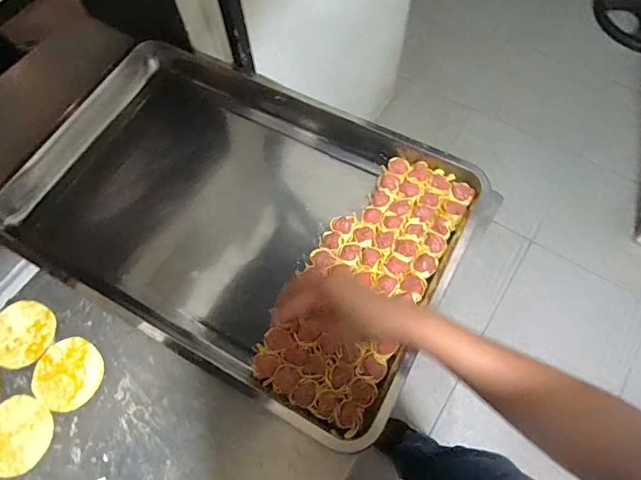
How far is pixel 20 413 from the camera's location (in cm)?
52.0

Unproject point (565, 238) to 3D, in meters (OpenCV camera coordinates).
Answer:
(0.906, -0.007, 1.627)

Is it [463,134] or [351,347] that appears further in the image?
[463,134]

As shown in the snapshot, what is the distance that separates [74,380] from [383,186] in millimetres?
465

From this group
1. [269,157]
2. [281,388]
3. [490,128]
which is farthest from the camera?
[490,128]

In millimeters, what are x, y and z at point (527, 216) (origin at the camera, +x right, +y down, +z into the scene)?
(810, -92, 1719)

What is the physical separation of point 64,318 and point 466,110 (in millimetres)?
1660

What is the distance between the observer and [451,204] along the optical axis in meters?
0.58

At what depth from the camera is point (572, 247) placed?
5.312 ft

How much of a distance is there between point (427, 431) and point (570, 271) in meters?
0.69

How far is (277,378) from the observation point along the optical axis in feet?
1.64

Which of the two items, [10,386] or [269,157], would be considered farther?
[269,157]

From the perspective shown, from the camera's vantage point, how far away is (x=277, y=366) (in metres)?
0.50

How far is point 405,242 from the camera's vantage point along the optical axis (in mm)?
561

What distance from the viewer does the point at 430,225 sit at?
1.874ft

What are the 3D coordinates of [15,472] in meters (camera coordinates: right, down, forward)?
(-0.349, 0.266, 0.496)

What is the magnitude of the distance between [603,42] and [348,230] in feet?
6.05

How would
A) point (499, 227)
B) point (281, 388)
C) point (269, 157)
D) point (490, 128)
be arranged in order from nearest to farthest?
1. point (281, 388)
2. point (269, 157)
3. point (499, 227)
4. point (490, 128)

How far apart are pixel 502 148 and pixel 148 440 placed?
66.06 inches

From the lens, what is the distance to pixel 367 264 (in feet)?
1.81

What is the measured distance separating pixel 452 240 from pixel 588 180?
129.7cm

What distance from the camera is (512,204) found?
5.742ft

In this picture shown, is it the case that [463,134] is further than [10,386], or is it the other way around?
[463,134]
